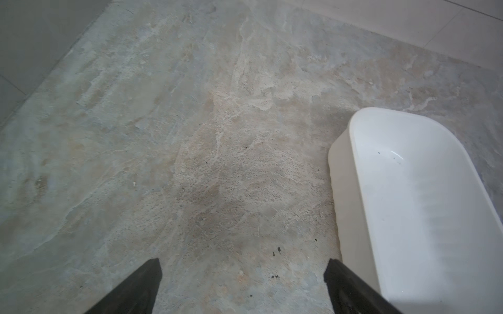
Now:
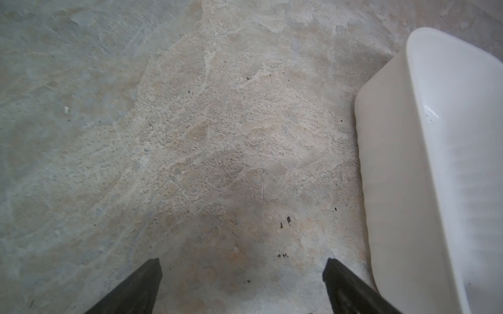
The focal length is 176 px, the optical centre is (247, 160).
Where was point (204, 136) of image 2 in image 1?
[217, 192]
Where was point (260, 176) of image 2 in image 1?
[257, 218]
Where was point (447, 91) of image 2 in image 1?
[402, 139]
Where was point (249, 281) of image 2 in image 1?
[251, 295]
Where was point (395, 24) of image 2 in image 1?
[362, 85]
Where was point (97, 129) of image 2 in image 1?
[152, 194]
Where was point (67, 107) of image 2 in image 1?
[134, 182]
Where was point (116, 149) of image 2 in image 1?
[163, 206]
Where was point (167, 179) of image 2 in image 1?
[194, 224]
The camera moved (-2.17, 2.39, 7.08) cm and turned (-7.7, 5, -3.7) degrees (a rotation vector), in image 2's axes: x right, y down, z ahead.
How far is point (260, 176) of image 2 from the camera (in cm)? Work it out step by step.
Same point in image 1: (257, 218)
Lens distortion: small
Corrected for the turn = (257, 218) rotated by (7.7, -5, 3.7) degrees = (239, 193)
Shift in x = 239 - 260 = -21 px
Pixels from centre = 239 - 247 = -8 px
Depth = (focal length * move right - pixels from centre * move ahead) / shift = (176 * (-2.17) - (-8) * 7.08) / (-21) = (-381.92 - (-56.64)) / (-21) = -325.28 / (-21) = 15.5 cm
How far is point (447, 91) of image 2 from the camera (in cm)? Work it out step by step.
Same point in image 1: (402, 139)
Lens distortion: small
Corrected for the turn = (402, 139) rotated by (7.7, -5, 3.7) degrees = (381, 126)
Shift in x = 381 - 447 = -66 px
Pixels from centre = 381 - 247 = 134 px
Depth = (focal length * move right - pixels from centre * move ahead) / shift = (176 * (-2.17) - 134 * 7.08) / (-66) = (-381.92 - 948.72) / (-66) = -1330.64 / (-66) = 20.2 cm
